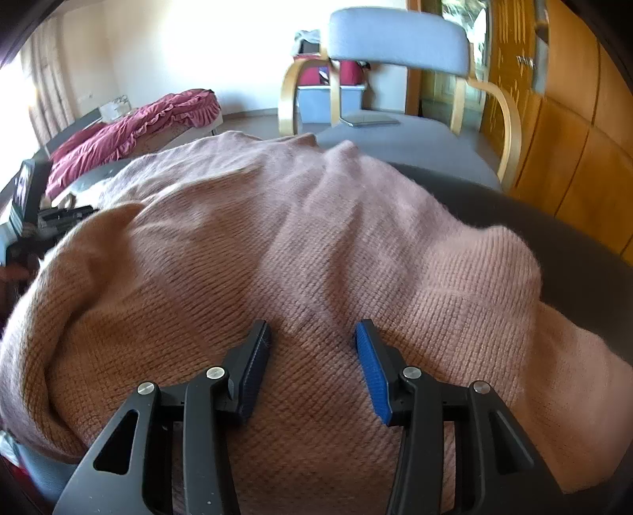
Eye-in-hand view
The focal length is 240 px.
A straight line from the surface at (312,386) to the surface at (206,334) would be 2 inches long.
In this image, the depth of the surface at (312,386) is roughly 4 inches.
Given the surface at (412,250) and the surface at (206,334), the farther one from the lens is the surface at (412,250).
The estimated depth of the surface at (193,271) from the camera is 5 inches.
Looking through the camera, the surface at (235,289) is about 5 inches away.
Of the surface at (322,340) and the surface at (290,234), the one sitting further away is the surface at (290,234).
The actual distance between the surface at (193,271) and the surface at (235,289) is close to 1 inch.
